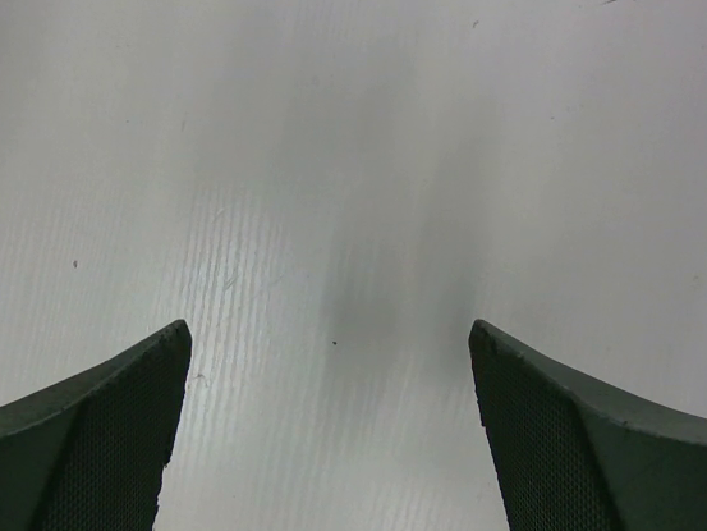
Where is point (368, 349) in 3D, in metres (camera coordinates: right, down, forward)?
(0.007, 0.039, 0.231)

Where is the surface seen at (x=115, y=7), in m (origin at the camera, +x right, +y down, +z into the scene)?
(-0.116, -0.126, 0.238)

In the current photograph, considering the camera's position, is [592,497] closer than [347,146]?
Yes

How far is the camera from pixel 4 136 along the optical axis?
0.791 feet

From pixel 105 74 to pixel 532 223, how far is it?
21.5cm

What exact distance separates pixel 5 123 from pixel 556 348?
28.6 centimetres

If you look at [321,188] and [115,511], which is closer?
[115,511]

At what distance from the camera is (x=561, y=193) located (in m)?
0.23

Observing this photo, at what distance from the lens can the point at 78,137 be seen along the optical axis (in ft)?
0.78

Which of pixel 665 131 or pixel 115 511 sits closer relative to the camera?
pixel 115 511

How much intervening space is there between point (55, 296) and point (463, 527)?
0.733 ft

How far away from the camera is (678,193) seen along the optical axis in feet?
0.73

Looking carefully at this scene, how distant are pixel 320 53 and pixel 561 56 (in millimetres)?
109

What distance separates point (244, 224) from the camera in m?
0.23

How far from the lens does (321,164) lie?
0.23 m

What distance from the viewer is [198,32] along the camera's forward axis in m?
0.23

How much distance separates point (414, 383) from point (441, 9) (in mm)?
171

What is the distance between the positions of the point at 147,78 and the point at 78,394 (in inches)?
7.57

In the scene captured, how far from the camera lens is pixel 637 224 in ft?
0.73

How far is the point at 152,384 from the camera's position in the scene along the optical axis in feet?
0.38

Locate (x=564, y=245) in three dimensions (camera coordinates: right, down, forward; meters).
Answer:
(0.094, -0.009, 0.225)
